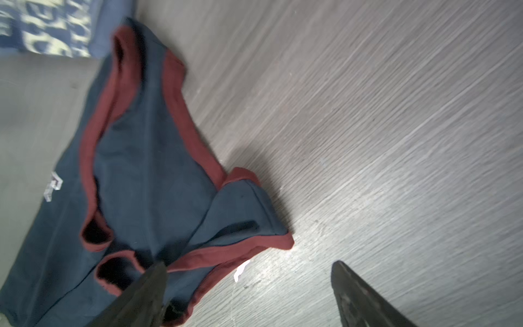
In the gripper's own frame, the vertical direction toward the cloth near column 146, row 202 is down.
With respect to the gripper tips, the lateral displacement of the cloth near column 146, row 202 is 12.2 centimeters to the left.
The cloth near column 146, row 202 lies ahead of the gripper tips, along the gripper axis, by 11.0 centimeters.
